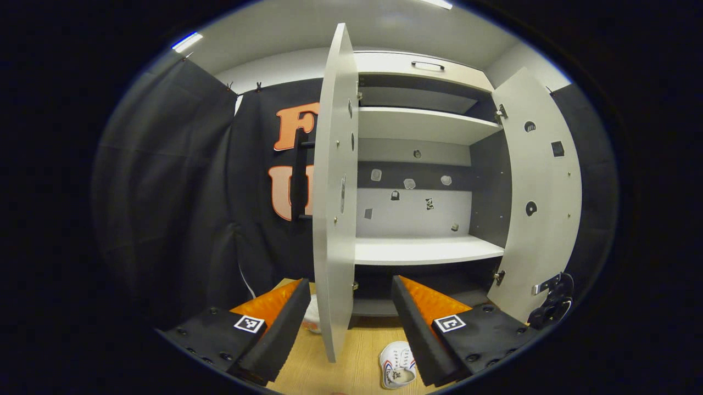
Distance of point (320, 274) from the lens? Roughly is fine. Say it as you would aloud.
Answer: sixteen centimetres
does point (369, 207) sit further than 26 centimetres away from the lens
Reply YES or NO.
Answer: YES
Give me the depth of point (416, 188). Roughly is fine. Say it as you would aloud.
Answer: sixty-one centimetres
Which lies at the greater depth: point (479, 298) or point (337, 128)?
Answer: point (479, 298)
